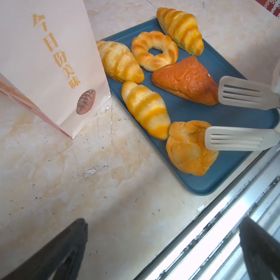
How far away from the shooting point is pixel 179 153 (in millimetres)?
240

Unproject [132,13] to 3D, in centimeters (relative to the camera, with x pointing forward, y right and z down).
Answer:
(43.3, -1.8, -32.3)

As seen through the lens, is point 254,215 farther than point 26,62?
Yes

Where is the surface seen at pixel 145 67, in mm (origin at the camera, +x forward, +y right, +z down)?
(335, 15, -145)

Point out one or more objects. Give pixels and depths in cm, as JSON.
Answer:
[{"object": "metal rail", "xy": [209, 233], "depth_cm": 23.4}, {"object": "fake bread", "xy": [185, 80], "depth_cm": 28.7}]

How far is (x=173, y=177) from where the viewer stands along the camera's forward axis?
0.267m

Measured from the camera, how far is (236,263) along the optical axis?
21.6cm

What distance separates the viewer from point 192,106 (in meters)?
0.313

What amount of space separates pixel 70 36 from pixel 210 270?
1.116 feet

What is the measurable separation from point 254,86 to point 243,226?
0.680 feet

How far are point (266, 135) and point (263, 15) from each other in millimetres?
524

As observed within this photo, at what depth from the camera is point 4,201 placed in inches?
10.35

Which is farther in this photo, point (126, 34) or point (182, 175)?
point (126, 34)

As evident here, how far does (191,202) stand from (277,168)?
0.608 feet

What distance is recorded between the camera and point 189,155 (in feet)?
0.762

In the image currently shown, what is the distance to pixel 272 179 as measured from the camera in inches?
10.23

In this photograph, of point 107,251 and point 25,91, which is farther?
point 107,251

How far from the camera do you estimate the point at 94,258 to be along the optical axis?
23.0 centimetres
